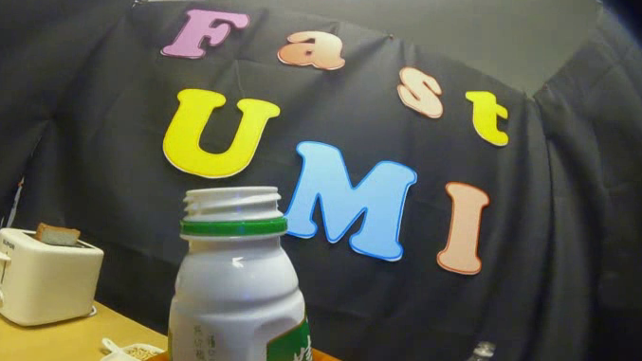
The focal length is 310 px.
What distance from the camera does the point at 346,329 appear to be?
1.960 feet

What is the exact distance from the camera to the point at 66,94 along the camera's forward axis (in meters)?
0.704

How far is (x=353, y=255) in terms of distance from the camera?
25.79 inches

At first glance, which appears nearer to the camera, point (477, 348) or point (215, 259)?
point (215, 259)

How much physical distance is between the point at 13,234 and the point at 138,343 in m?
0.282

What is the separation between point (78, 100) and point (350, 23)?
898mm

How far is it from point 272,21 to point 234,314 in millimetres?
1036

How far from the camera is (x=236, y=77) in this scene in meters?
0.782

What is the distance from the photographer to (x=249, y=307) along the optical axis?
0.256ft

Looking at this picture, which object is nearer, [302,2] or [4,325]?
[4,325]

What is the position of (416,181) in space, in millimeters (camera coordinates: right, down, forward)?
(235, -5, 736)

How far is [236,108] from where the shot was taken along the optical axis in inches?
29.42

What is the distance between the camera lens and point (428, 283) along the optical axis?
65.5cm

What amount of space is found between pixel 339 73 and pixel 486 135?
463mm

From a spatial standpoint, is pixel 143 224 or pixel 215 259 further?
pixel 143 224

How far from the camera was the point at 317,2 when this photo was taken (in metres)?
0.947

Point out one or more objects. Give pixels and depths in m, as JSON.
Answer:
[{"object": "spoon", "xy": [125, 356], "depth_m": 0.294}]

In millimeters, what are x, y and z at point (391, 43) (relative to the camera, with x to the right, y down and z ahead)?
(253, -513, 904)
